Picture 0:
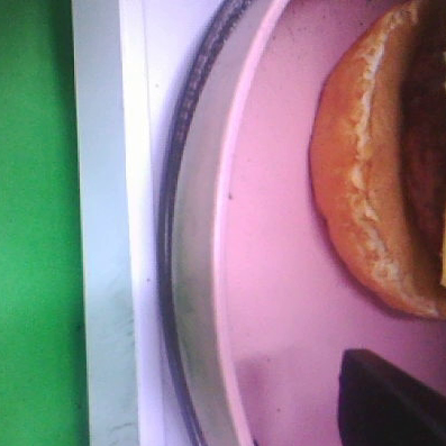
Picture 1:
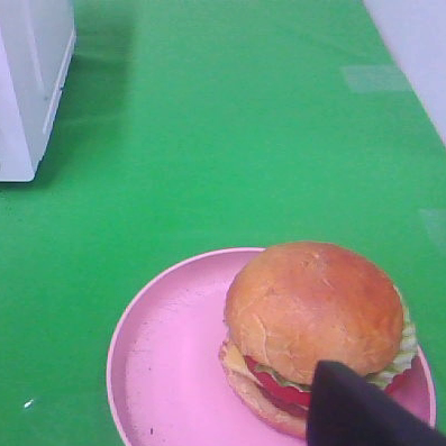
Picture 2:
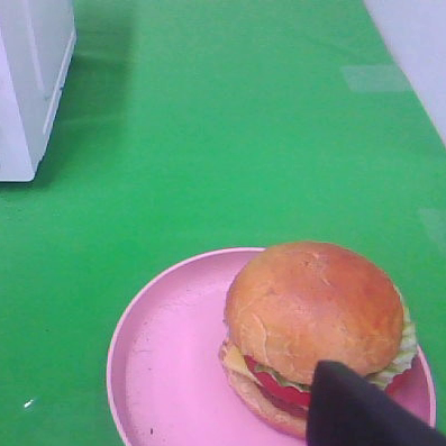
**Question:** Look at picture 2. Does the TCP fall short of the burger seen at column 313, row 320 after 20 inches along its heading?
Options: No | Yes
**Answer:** No

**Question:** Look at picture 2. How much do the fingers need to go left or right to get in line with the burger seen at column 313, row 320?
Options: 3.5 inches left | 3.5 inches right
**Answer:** 3.5 inches right

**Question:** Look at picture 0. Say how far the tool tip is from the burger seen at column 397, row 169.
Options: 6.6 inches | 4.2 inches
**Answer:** 4.2 inches

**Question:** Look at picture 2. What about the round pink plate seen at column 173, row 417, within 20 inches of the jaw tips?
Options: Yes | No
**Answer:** Yes

